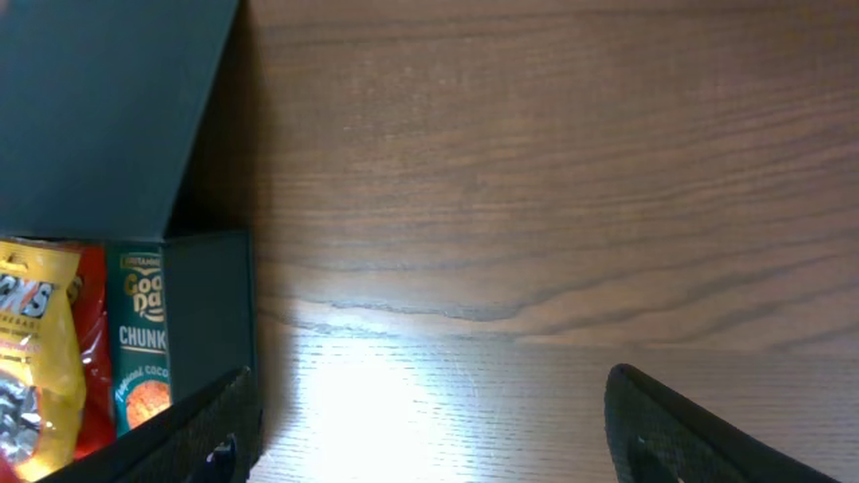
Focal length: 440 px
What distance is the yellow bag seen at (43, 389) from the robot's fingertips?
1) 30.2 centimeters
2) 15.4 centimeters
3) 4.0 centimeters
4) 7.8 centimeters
1
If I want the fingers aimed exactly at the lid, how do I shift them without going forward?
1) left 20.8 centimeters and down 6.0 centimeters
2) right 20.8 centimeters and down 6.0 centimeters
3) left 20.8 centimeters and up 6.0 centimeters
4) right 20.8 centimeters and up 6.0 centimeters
3
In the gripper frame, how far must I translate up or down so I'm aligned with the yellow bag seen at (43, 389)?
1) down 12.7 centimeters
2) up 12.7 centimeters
1
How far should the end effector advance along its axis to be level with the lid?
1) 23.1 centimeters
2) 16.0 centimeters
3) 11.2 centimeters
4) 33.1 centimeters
1
